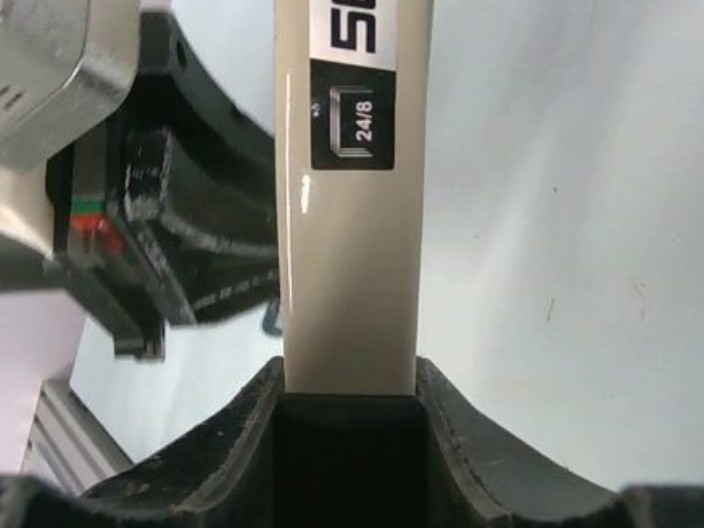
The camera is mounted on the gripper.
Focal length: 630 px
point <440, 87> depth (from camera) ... 34.6 centimetres.
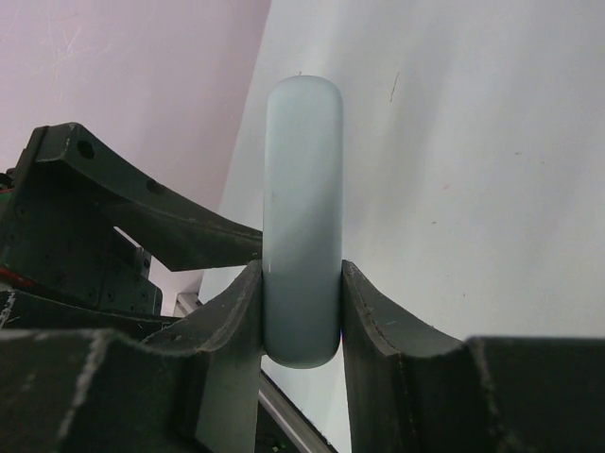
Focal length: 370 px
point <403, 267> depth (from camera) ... 28.9 centimetres.
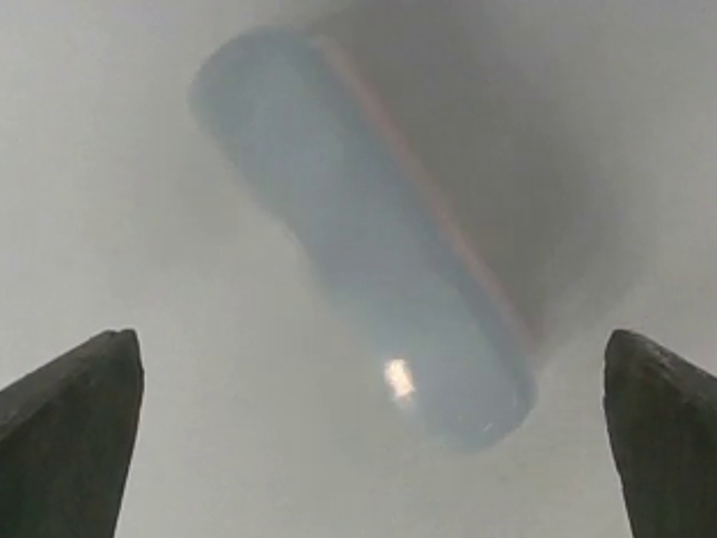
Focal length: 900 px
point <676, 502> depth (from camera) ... 11.4 centimetres.
